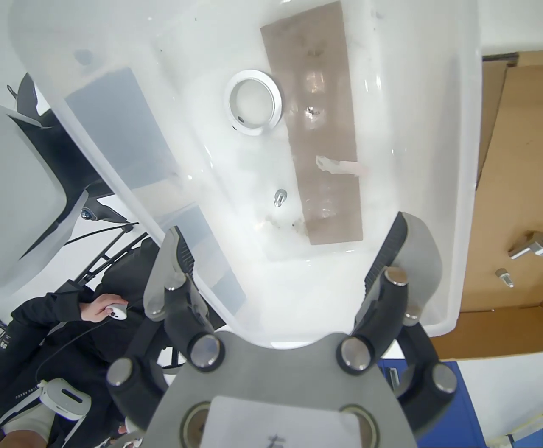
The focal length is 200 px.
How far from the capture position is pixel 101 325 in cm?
68.6

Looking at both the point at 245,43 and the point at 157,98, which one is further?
the point at 157,98

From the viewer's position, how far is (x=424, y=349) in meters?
0.073

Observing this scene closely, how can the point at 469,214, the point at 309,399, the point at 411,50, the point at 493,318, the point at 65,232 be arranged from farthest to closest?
1. the point at 65,232
2. the point at 493,318
3. the point at 411,50
4. the point at 469,214
5. the point at 309,399

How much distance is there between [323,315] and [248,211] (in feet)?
0.720

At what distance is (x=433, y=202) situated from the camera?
19.9 centimetres

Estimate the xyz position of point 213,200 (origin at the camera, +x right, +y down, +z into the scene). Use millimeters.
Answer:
(-75, -15, 233)

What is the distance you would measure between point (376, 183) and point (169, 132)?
210 mm

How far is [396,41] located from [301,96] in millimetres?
74

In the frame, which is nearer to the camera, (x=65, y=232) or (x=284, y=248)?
(x=284, y=248)

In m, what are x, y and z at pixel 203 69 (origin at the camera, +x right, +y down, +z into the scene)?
(-0.063, -0.119, 0.164)

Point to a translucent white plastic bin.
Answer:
[464,128]

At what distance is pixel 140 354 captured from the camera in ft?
0.229

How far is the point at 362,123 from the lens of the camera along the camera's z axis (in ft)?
0.564

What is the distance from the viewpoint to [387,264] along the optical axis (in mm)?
88

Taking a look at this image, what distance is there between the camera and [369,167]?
0.627 feet

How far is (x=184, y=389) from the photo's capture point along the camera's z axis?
5.1cm

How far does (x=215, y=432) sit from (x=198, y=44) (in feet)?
0.725
